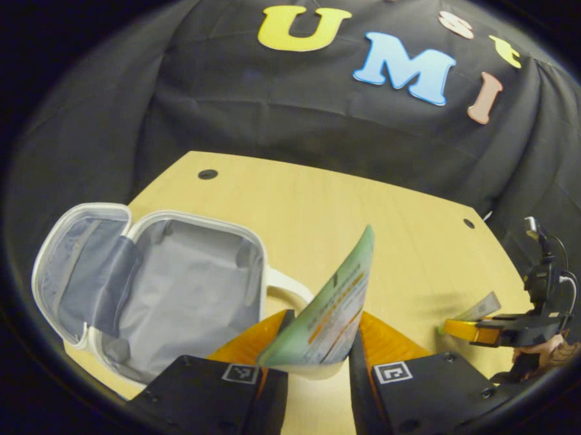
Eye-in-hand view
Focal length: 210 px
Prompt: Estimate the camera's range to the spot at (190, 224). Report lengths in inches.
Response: 14.1 inches

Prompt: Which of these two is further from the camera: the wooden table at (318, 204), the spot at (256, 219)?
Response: the wooden table at (318, 204)

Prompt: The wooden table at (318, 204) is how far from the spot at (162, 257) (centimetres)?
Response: 41.1 centimetres

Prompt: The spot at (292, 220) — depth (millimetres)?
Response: 493 millimetres

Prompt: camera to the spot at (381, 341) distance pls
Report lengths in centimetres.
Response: 8.5 centimetres

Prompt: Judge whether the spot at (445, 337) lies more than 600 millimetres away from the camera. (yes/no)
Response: no

